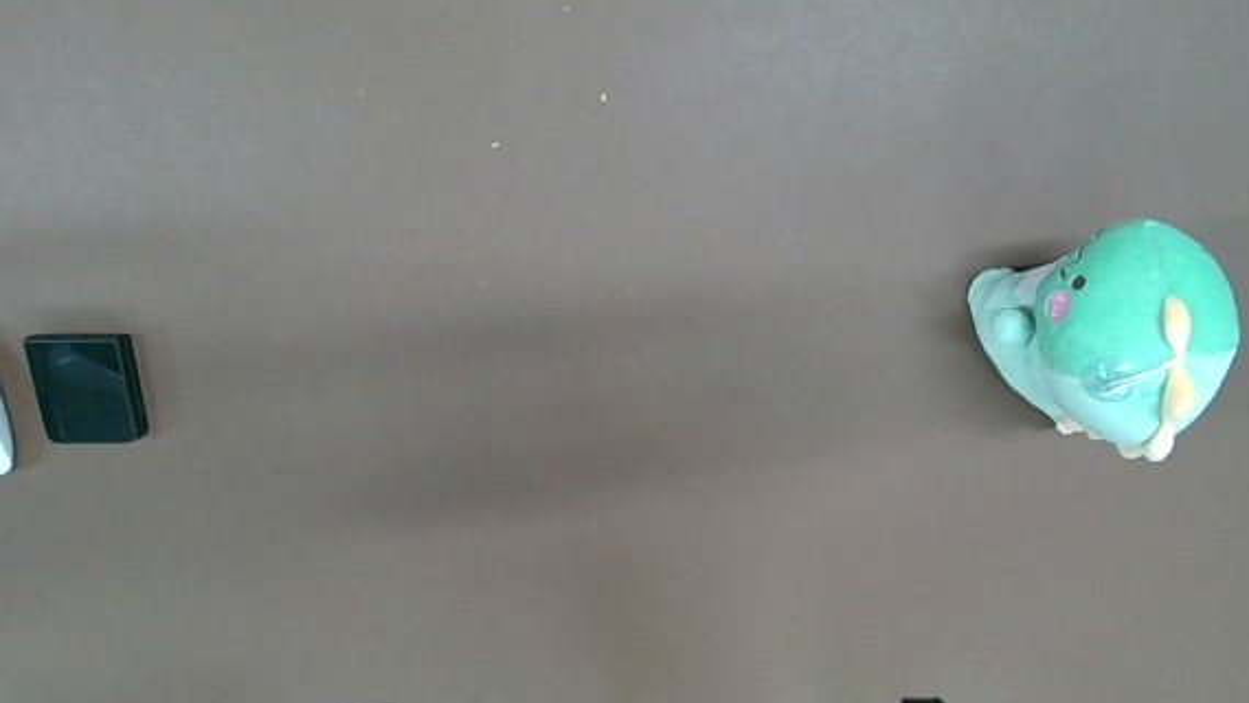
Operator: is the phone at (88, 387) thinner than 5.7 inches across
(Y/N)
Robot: Y
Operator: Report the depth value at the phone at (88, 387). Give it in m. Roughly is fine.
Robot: ~0.64 meters
